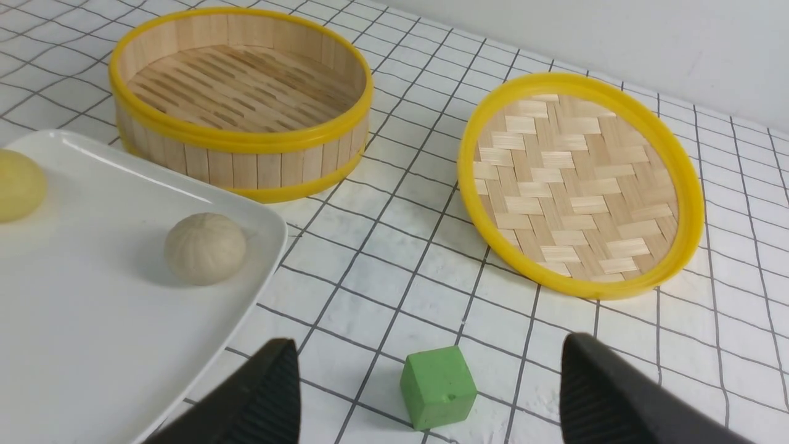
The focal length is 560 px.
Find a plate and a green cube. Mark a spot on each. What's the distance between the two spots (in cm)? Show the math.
Plate: at (93, 320), depth ≈ 36.0 cm
Green cube: at (437, 385), depth ≈ 33.2 cm
Offset across the image ≈ 22.2 cm
Depth offset = 36.0 - 33.2 = 2.8 cm
Total distance = √(offset across the image² + depth offset²) = √(22.2² + 2.8²) = 22.4 cm
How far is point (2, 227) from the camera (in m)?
0.40
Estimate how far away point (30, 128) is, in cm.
48.7
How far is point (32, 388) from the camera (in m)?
0.32
